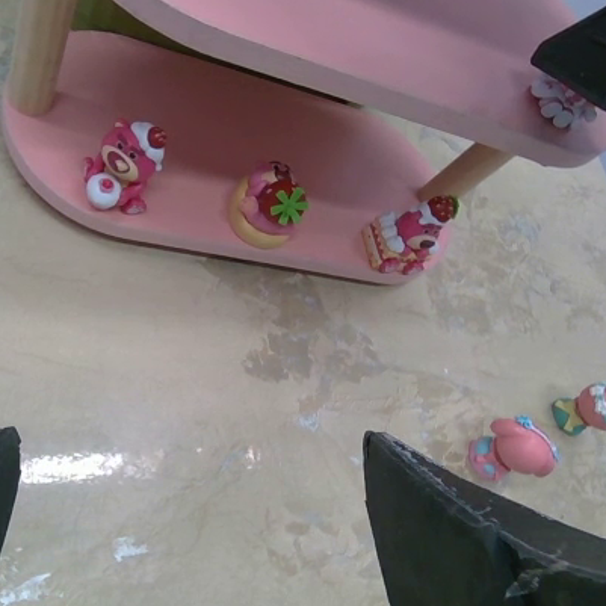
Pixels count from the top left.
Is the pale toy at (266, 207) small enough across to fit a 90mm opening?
Yes
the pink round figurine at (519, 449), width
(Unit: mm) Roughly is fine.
41mm
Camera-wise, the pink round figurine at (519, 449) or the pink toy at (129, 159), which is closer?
The pink toy
